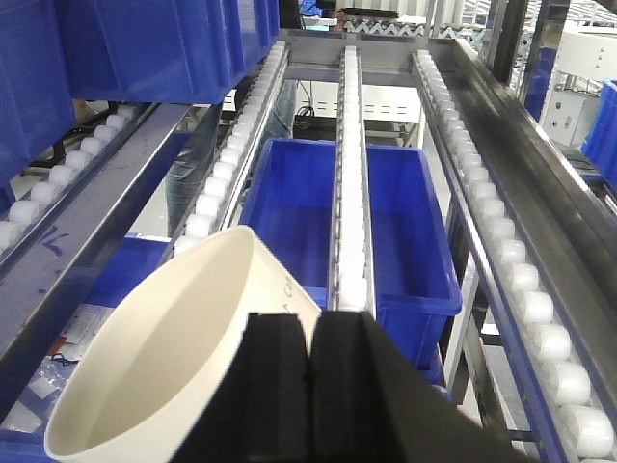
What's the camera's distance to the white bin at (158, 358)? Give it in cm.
30.7 centimetres.
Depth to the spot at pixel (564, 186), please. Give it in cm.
49.7 centimetres.
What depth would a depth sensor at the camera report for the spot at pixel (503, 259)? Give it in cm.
44.1 centimetres.
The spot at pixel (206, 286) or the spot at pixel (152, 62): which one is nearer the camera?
The spot at pixel (206, 286).
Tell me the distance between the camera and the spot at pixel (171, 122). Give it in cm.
57.9 centimetres.
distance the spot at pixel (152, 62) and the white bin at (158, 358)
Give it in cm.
40.7 centimetres.
